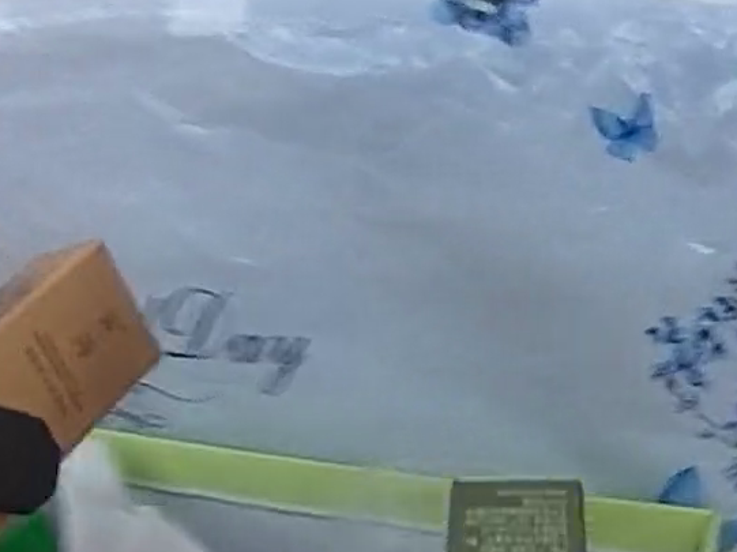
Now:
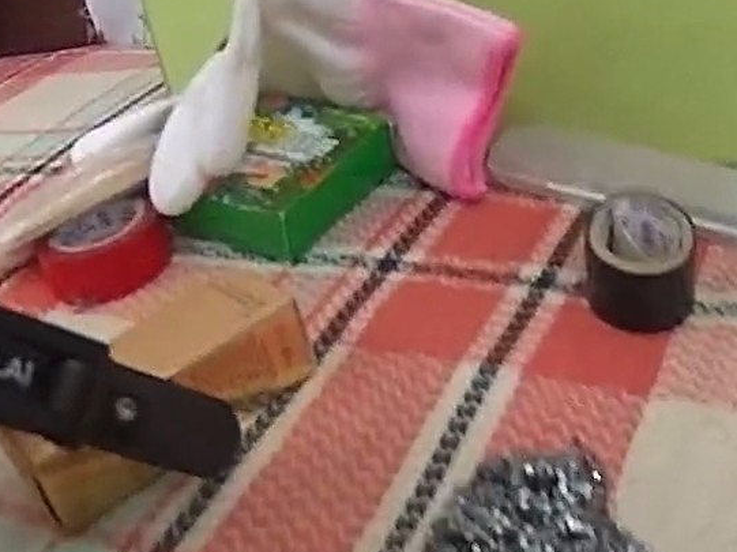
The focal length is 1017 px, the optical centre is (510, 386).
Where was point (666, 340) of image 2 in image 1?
out of view
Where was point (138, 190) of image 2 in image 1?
out of view
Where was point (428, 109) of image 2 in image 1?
out of view
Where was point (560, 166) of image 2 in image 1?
out of view
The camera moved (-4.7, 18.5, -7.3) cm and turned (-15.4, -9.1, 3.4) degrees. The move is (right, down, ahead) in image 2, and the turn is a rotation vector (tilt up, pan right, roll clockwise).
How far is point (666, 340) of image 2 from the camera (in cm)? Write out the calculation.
Match in image 1: out of view, so can't triangulate
Depth: about 26.4 cm
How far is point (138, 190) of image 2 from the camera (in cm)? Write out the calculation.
Match in image 1: out of view, so can't triangulate
Depth: about 33.2 cm
